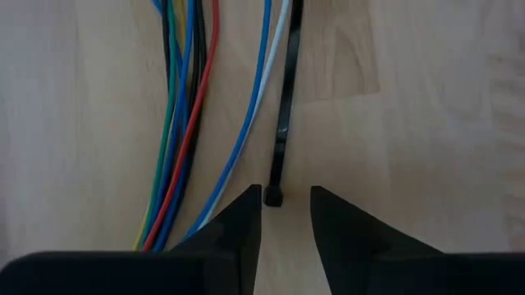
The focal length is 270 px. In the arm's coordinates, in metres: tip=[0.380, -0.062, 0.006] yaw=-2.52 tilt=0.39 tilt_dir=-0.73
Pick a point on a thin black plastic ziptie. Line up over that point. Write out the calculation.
Thin black plastic ziptie: at (272, 191)
Spot straight below the gripper: (288, 195)
Error right in the image: about -0.007 m
Error up in the image: about 0.001 m
Image right, in the arm's axes = (cos(yaw), sin(yaw)) = (cos(-2.52), sin(-2.52)) = (-0.813, -0.582)
Image up, in the arm's axes = (-sin(yaw), cos(yaw)) = (0.582, -0.813)
Move = error right * image right + error up * image up = -0.007 * (-0.813, -0.582) + 0.001 * (0.582, -0.813) = (0.006, 0.003) m
Target = tip + move = (0.380, -0.062) + (0.006, 0.003) = (0.386, -0.059) m
Distance to move = sqrt(0.006^2 + 0.003^2) = 0.007 m
Lined up already (within 0.02 m)? 0.007 < 0.02, so yes
